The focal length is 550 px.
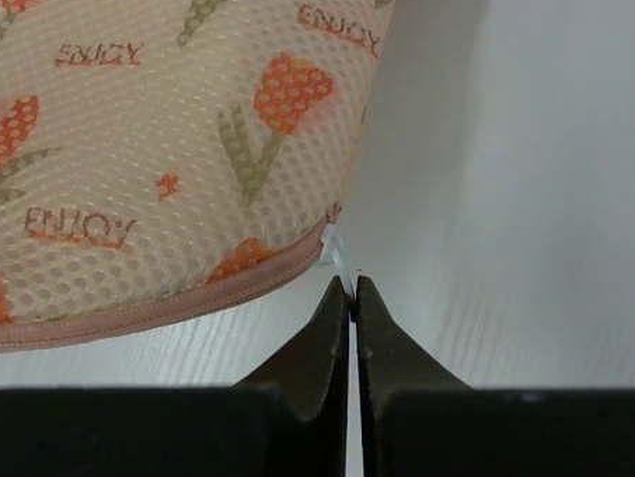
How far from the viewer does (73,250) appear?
127mm

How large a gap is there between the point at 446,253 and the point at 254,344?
0.300ft

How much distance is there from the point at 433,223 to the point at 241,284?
0.391ft

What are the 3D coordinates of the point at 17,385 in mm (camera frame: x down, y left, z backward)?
(65, 133, -256)

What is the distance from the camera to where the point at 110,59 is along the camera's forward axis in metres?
0.159

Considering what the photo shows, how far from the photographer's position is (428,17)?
233 millimetres

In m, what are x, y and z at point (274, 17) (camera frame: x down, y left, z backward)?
(-0.063, 0.012, -0.154)

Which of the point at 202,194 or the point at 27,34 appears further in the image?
the point at 27,34

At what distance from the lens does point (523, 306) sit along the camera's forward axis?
0.226m

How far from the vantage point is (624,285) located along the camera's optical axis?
0.727 ft

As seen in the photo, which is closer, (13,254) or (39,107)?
(13,254)

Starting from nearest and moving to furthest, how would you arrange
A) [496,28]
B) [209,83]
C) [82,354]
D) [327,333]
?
[327,333] < [209,83] < [496,28] < [82,354]

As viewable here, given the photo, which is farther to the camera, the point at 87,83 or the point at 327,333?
the point at 87,83

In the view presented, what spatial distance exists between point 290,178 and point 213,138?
2.2 centimetres

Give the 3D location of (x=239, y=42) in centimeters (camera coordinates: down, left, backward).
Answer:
(-5.4, 2.2, -15.2)

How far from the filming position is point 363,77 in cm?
15.7

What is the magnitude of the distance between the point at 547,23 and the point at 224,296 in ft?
0.614

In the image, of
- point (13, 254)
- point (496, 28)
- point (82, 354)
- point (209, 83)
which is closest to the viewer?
point (13, 254)

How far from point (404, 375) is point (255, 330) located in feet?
0.535

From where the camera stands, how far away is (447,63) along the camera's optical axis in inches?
9.07

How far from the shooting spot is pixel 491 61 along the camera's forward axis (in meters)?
0.228

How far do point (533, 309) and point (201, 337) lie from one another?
143 millimetres

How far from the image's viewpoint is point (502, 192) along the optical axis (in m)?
0.226
